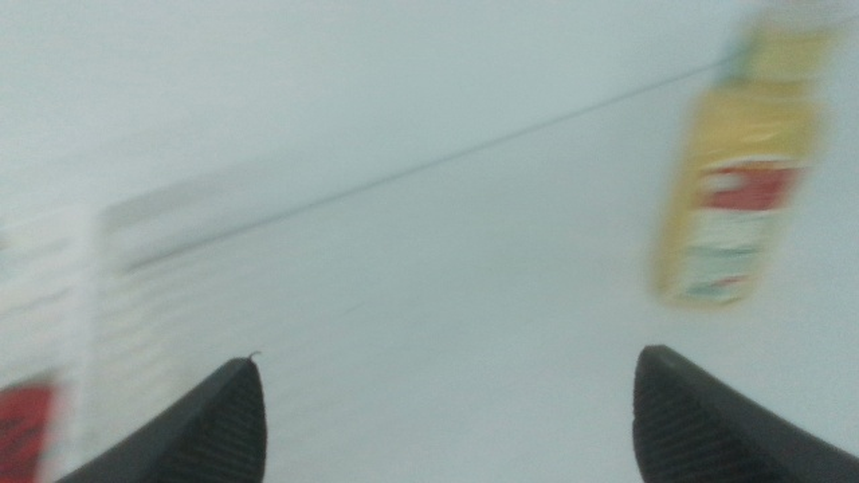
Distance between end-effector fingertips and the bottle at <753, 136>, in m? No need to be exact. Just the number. 0.25
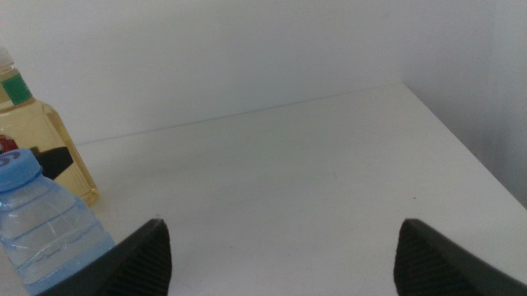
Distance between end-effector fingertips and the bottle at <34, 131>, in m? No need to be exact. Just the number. 0.39
